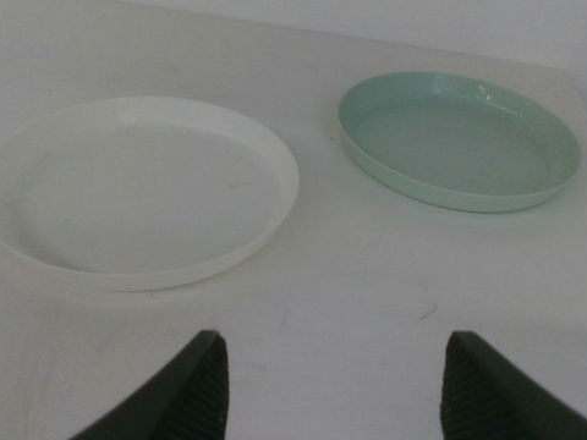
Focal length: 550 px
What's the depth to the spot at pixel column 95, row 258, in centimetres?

30.6 cm

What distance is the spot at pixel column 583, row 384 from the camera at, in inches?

10.6 in

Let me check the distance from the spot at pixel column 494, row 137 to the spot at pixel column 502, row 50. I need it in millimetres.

178 mm

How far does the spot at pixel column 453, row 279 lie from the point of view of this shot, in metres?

0.319 m

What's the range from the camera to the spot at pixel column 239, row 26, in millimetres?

590 mm

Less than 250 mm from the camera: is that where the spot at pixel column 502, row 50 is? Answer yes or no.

No

